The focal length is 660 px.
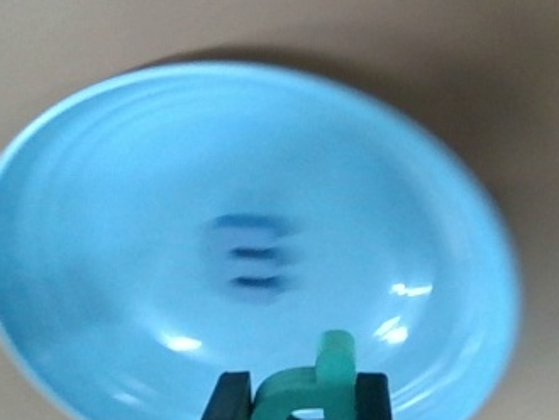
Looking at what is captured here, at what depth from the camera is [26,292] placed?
26.3cm

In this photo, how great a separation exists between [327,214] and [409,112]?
4.7 cm

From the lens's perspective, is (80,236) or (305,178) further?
(80,236)

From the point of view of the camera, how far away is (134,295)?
27.1 cm

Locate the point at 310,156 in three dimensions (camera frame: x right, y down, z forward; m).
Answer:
(0.011, -0.018, 0.221)

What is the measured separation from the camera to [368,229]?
23.5cm

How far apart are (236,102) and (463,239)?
0.292 ft

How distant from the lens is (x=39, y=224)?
249 mm

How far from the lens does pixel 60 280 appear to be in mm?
265

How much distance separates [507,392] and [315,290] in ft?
0.327

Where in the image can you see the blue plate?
[100,205]

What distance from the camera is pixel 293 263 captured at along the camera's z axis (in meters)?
0.250

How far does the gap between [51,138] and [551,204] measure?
172mm

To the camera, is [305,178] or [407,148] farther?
[305,178]

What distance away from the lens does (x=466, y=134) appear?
0.216 m

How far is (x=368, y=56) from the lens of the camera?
0.678 feet

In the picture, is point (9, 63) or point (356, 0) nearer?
point (356, 0)

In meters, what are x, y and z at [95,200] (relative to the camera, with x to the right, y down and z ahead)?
(-0.066, -0.004, 0.245)
